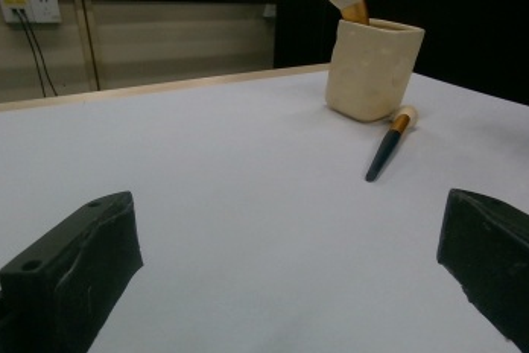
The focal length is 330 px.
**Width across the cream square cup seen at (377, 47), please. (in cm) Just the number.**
9.4

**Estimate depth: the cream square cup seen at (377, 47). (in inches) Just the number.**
14.4

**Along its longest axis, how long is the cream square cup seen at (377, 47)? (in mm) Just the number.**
138

